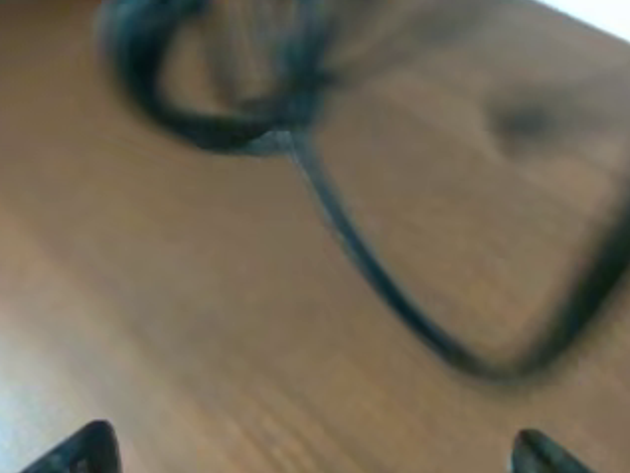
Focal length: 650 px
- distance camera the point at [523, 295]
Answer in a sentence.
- Seen from the camera, the point at [523, 295] lies at a depth of 43.7 cm.
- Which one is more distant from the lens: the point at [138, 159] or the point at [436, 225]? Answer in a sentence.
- Between the point at [138, 159] and the point at [436, 225], the one lying at greater depth is the point at [138, 159].
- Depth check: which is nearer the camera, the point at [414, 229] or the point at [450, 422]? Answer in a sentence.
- In the comparison between the point at [414, 229] and the point at [450, 422], the closer to the camera is the point at [450, 422].
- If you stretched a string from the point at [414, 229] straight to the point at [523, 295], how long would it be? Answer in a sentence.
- The estimated distance from the point at [523, 295] to the point at [414, 229] is 9.0 cm.
